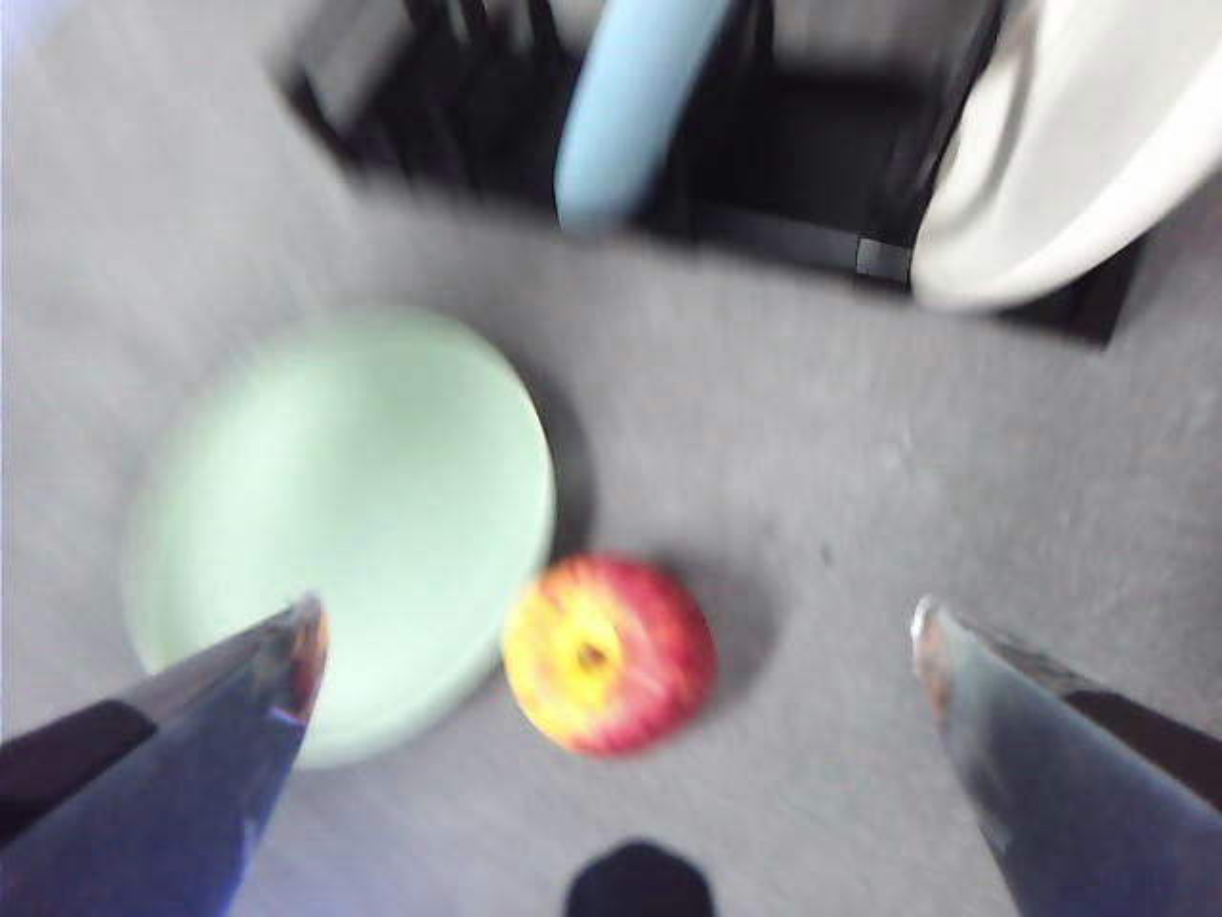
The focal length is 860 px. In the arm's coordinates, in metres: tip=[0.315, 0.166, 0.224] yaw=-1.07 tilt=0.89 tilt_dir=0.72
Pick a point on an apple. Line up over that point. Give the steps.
Apple: pixel (608, 656)
Going straight down, the gripper lands at: (767, 791)
Offset right in the image ≈ -0.043 m
Offset up in the image ≈ 0.035 m
Image right, in the arm's axes = (cos(yaw), sin(yaw)) = (cos(-1.07), sin(-1.07)) = (0.480, -0.877)
Image up, in the arm's axes = (-sin(yaw), cos(yaw)) = (0.877, 0.480)
Move = offset right × image right + offset up × image up = -0.043 × (0.480, -0.877) + 0.035 × (0.877, 0.480) = (0.010, 0.055) m
Goal = tip + move = (0.315, 0.166) + (0.010, 0.055) = (0.325, 0.221) m
Length of the move = √(0.010² + 0.055²) = 0.056 m
Already lined up (within 0.02 m)? 0.056 ≥ 0.02, so no
